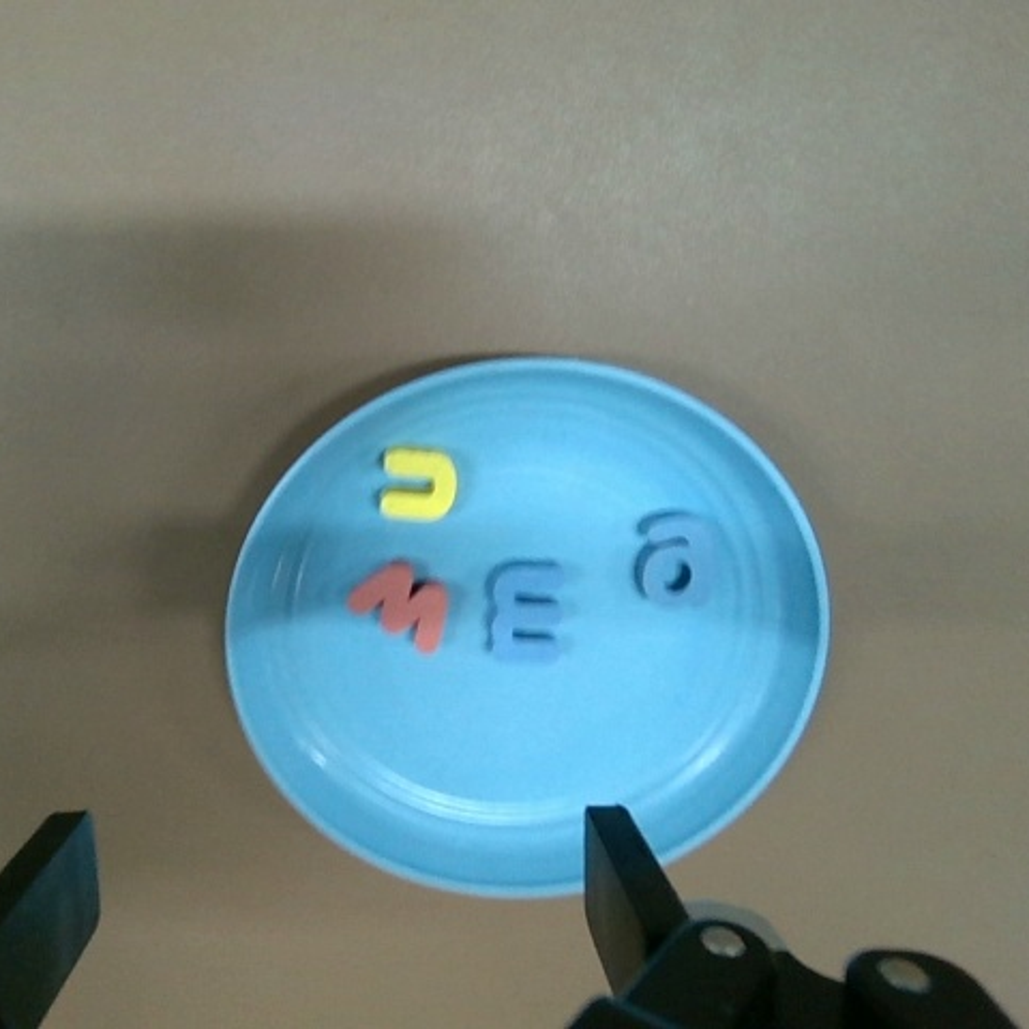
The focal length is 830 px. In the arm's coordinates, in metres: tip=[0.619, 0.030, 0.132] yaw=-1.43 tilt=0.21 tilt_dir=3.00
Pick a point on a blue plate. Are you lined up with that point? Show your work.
Blue plate: pixel (603, 558)
Where the gripper would land: (383, 576)
Gap right in the picture ≈ 0.075 m
Gap up in the picture ≈ 0.006 m
Picture right, in the arm's axes = (cos(yaw), sin(yaw)) = (cos(-1.43), sin(-1.43)) = (0.140, -0.990)
Picture up, in the arm's axes = (-sin(yaw), cos(yaw)) = (0.990, 0.140)
Move = gap right × picture right + gap up × picture up = 0.075 × (0.140, -0.990) + 0.006 × (0.990, 0.140) = (0.016, -0.073) m
Goal = tip + move = (0.619, 0.030) + (0.016, -0.073) = (0.635, -0.043) m
Distance to move = √(0.016² + (-0.073)²) = 0.075 m
Lined up (within 0.02 m)? 0.075 ≥ 0.02, so no
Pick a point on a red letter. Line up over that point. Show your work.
Red letter: pixel (408, 609)
Where the gripper would land: (383, 576)
Gap right in the picture ≈ 0.008 m
Gap up in the picture ≈ -0.012 m
Picture right, in the arm's axes = (cos(yaw), sin(yaw)) = (cos(-1.43), sin(-1.43)) = (0.140, -0.990)
Picture up, in the arm's axes = (-sin(yaw), cos(yaw)) = (0.990, 0.140)
Move = gap right × picture right + gap up × picture up = 0.008 × (0.140, -0.990) + (-0.012) × (0.990, 0.140) = (-0.011, -0.010) m
Goal = tip + move = (0.619, 0.030) + (-0.011, -0.010) = (0.608, 0.020) m
Distance to move = √((-0.011)² + (-0.010)²) = 0.015 m
Lined up already (within 0.02 m)? 0.015 < 0.02, so yes
